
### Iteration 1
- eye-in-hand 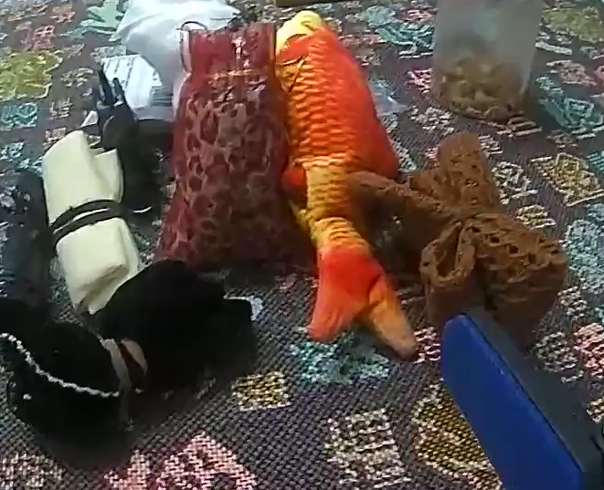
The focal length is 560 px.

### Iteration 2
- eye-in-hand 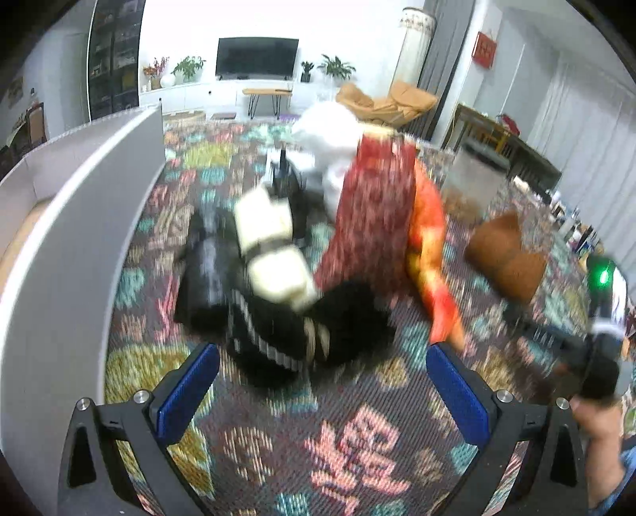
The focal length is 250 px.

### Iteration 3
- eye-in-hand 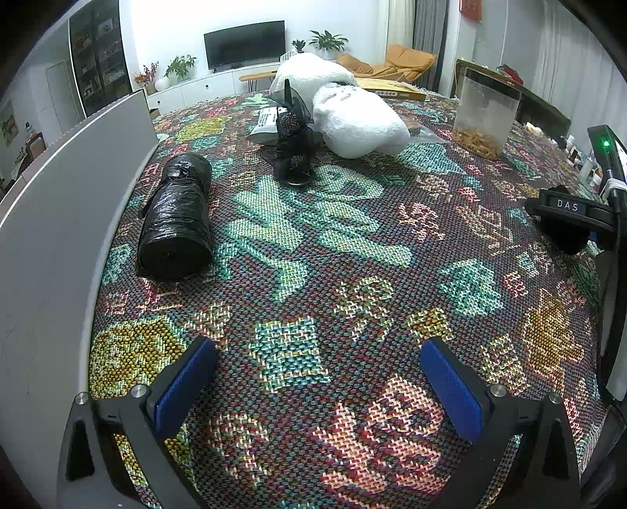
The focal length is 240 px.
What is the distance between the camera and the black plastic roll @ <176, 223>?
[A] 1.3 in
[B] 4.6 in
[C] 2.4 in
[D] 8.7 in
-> [B]
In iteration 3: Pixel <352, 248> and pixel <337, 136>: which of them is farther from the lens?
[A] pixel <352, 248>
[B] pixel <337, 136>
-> [B]
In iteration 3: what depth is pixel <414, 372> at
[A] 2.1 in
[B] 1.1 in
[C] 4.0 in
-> [C]
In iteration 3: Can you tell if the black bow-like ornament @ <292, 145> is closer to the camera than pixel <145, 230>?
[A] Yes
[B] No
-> [B]
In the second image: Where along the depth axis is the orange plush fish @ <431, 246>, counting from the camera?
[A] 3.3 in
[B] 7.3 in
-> [B]
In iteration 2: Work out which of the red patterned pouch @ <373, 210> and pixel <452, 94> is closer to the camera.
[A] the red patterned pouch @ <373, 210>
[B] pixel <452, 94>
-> [A]
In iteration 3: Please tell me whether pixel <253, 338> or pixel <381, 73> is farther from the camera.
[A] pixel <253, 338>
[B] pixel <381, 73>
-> [B]
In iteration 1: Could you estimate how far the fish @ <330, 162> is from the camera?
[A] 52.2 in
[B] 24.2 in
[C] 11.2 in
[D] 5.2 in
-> [C]
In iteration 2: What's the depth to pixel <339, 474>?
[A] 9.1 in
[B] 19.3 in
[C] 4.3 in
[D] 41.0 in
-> [C]
